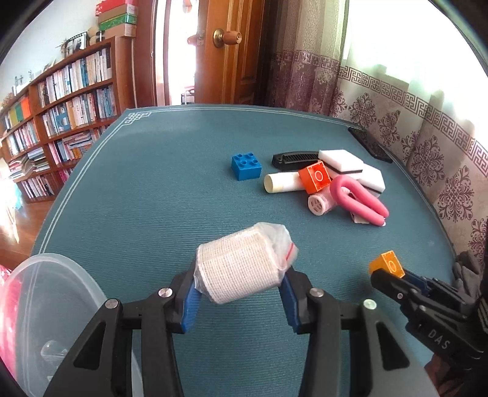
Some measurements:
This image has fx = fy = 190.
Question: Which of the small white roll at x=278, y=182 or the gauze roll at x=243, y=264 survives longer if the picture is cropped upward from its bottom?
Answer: the small white roll

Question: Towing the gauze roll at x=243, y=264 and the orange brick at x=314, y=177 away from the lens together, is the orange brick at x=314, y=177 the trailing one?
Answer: no

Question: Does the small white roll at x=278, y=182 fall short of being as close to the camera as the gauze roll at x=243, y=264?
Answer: yes

